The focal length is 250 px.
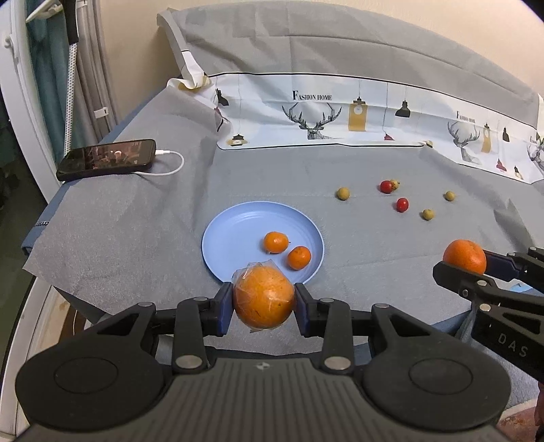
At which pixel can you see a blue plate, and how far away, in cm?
[235, 238], 43.6 cm

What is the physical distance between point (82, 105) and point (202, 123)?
1.838 ft

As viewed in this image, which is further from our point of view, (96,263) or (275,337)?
(275,337)

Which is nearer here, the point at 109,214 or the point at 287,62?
the point at 109,214

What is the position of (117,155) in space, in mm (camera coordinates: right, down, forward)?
(-224, -108, 325)

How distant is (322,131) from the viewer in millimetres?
749

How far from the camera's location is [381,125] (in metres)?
0.74

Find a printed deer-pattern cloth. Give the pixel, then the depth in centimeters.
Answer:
[340, 119], 74.1 centimeters

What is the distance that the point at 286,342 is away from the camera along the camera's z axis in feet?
1.06

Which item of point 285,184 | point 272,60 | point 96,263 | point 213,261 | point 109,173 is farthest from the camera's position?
point 272,60

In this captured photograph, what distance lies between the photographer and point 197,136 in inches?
19.30

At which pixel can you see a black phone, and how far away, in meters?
[107,159], 0.315 meters

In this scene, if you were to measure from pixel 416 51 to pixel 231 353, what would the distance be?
958 millimetres

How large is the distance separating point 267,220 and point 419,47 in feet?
2.56

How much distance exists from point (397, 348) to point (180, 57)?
0.70m

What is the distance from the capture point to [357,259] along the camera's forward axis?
0.42 metres

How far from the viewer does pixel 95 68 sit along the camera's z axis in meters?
0.66

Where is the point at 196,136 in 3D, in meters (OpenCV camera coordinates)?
(-0.145, -0.187, 0.487)

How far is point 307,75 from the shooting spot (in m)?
0.66

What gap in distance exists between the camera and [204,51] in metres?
0.60
